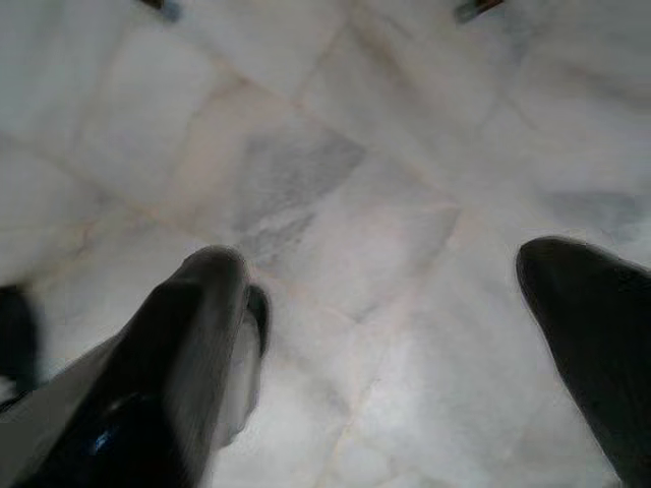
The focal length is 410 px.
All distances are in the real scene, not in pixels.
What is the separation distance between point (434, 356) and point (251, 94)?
1.637 feet

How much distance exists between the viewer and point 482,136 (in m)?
0.68

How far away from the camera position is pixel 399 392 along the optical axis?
64.1 centimetres

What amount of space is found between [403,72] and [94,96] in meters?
0.48

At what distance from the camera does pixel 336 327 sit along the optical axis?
2.084 feet

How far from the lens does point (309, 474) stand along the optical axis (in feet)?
2.05

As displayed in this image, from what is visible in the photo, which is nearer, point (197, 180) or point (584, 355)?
point (584, 355)

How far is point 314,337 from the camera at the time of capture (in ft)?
2.07

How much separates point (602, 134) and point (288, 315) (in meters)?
0.72

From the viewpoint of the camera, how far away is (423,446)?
2.104 feet

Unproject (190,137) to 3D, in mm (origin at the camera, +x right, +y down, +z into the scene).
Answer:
(-204, -154, 623)

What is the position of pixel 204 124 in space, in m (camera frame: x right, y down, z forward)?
(-0.184, -0.175, 0.626)

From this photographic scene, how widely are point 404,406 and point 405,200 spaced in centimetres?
32.2

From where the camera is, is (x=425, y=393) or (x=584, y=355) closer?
(x=584, y=355)

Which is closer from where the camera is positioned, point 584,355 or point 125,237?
point 584,355

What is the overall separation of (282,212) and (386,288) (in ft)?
0.65

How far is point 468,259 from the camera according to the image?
658mm

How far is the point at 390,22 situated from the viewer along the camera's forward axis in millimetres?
660

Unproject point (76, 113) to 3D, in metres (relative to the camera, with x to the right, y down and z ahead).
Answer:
(-0.371, -0.188, 0.611)

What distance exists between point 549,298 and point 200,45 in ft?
2.19

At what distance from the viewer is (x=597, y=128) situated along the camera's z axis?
2.687 ft
